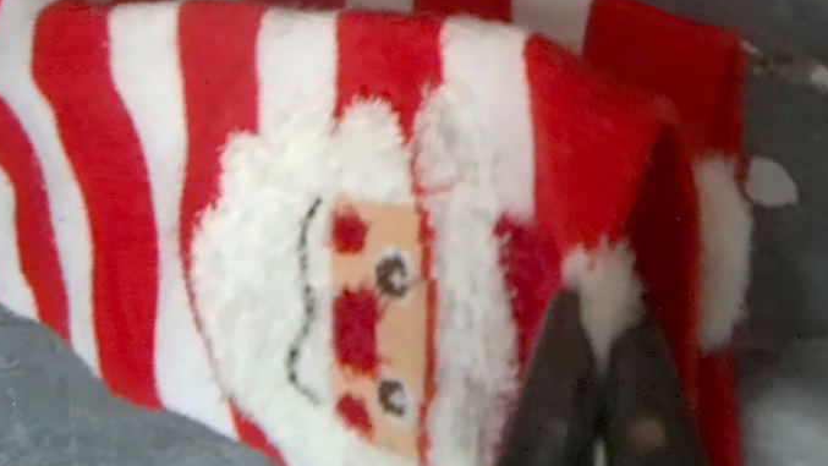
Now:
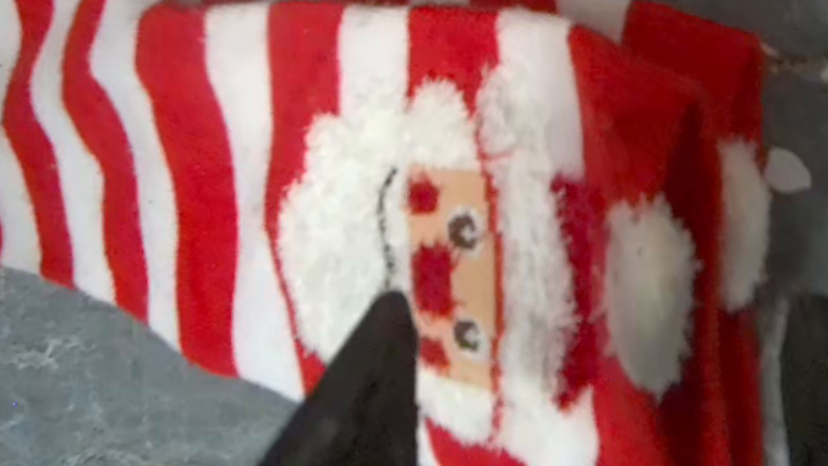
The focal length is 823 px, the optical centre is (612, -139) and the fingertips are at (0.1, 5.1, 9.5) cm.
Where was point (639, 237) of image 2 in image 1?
[595, 288]
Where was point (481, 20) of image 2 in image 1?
[422, 31]
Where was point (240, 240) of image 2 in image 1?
[160, 262]
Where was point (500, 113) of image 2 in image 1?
[441, 140]
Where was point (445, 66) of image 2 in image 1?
[379, 83]
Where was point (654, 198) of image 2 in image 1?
[616, 243]
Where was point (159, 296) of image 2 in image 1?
[78, 319]
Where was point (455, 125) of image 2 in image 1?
[388, 152]
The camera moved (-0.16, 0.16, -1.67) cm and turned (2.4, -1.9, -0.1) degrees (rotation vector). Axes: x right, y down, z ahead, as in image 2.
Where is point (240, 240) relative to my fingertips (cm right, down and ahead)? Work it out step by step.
Match in image 1: (160, 262)
Lens distortion: small
Corrected for the turn = (160, 262) rotated by (-2.4, 1.9, 0.1) degrees = (185, 297)
Shift in y = 297 − 240 = 57 px
Pixels from centre = 297 − (-139) = 436 px
Depth = (focal length × move down − pixels from centre × move ahead) ÷ shift = (823 × 0.16 − 436 × (-1.67)) ÷ 57 = (131.68 − (-728.12)) ÷ 57 = 859.8 ÷ 57 = 15.1 cm
Right of the camera ≈ -6.8 cm
Down from the camera ≈ 6.5 cm
Offset = (right, down, depth) − fingertips = (-6.8, 6.5, 15.1) − (0.1, 5.1, 9.5) = (-6.9, 1.4, 5.6) cm
Between the fingers? no
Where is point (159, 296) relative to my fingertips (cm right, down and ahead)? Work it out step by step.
Match in image 1: (78, 319)
Lens distortion: small
Corrected for the turn = (78, 319) rotated by (-2.4, 1.9, 0.1) degrees = (103, 354)
Shift in y = 354 − 296 = 58 px
Pixels from centre = 354 − (-139) = 493 px
Depth = (focal length × move down − pixels from centre × move ahead) ÷ shift = (823 × 0.16 − 493 × (-1.67)) ÷ 58 = (131.68 − (-823.31)) ÷ 58 = 954.99 ÷ 58 = 16.5 cm
Right of the camera ≈ -9.1 cm
Down from the camera ≈ 8.1 cm
Offset = (right, down, depth) − fingertips = (-9.1, 8.1, 16.5) − (0.1, 5.1, 9.5) = (-9.2, 3.0, 7.0) cm
Between the fingers? no
